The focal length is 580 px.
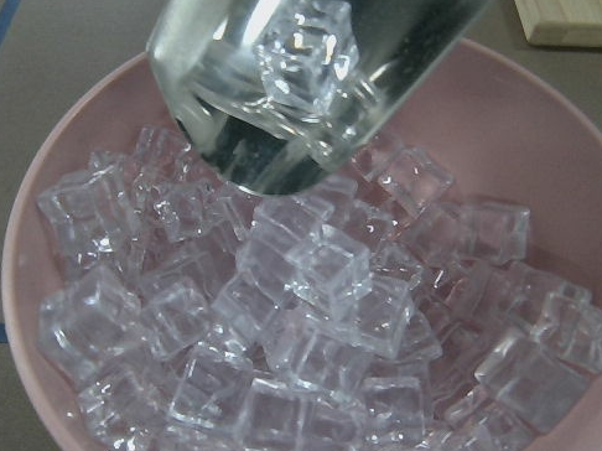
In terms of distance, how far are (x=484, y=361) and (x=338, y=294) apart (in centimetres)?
5.6

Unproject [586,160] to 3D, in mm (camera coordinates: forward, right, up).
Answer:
(210, 102, 23)

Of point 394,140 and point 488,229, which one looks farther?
point 394,140

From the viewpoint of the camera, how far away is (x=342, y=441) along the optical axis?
183 mm

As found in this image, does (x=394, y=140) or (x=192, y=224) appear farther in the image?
(x=394, y=140)

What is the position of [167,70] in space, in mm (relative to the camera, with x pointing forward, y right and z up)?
(152, -35, 41)

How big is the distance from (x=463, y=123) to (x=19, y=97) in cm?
25.3

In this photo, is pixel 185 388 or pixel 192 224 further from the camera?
pixel 192 224

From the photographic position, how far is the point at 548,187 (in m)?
0.225

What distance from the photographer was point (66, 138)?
0.199 m

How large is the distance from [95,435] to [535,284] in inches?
6.05

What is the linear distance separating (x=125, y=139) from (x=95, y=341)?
0.085m

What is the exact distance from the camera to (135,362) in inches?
7.02

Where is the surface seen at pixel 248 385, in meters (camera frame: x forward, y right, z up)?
(0.189, -0.017, -0.053)

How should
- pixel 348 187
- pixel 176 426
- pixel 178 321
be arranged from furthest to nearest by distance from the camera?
1. pixel 348 187
2. pixel 178 321
3. pixel 176 426

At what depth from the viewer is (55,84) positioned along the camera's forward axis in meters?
0.343

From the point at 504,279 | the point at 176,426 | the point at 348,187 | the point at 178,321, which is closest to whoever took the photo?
the point at 176,426

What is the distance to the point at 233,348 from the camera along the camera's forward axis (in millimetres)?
195

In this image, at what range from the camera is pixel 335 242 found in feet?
0.692

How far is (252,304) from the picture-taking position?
20.4 cm

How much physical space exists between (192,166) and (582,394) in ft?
0.534

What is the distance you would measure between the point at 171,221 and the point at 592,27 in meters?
0.309

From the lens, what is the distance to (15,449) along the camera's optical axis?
229 mm
